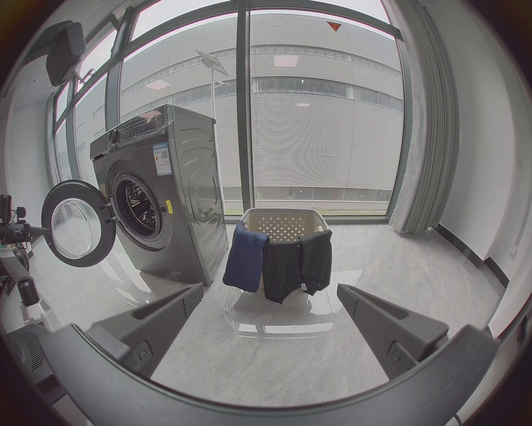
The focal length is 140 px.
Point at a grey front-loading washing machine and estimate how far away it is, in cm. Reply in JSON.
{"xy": [160, 193], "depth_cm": 46.6}
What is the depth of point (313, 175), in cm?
118.6
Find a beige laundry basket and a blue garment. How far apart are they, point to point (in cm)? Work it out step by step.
Beige laundry basket: at (284, 225), depth ≈ 79.3 cm
Blue garment: at (244, 258), depth ≈ 55.1 cm
Offset in the image plane ≈ 21.5 cm
Depth offset = 79.3 − 55.1 = 24.2 cm
Straight-line distance = √(offset in the image plane² + depth offset²) = √(21.5² + 24.2²) = 32.4 cm
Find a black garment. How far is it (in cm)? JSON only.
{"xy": [296, 260], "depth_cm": 55.0}
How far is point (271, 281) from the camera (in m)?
0.571
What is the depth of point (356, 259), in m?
0.848
